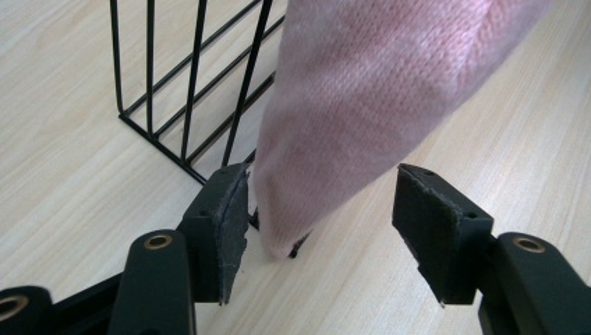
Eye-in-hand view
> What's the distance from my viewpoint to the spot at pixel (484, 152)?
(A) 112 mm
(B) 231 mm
(B)
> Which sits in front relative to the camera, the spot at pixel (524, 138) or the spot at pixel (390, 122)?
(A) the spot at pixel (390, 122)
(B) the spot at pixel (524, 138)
(A)
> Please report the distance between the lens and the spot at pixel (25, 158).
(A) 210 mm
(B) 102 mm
(A)
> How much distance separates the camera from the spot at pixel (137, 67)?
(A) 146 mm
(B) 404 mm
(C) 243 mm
(C)
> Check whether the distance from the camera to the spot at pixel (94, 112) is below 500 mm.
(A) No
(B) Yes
(B)
